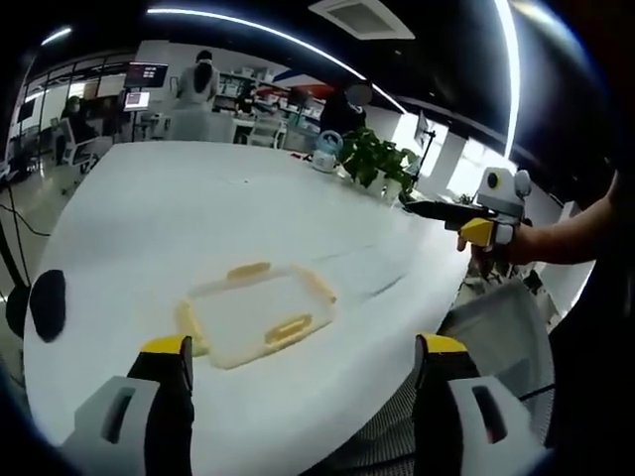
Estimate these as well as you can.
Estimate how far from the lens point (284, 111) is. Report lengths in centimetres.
435.3 cm

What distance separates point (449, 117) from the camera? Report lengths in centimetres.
441.5 cm

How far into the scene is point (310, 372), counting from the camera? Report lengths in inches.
7.5 in

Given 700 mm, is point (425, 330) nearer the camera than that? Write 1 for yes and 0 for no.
1

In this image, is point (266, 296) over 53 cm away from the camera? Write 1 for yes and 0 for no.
0

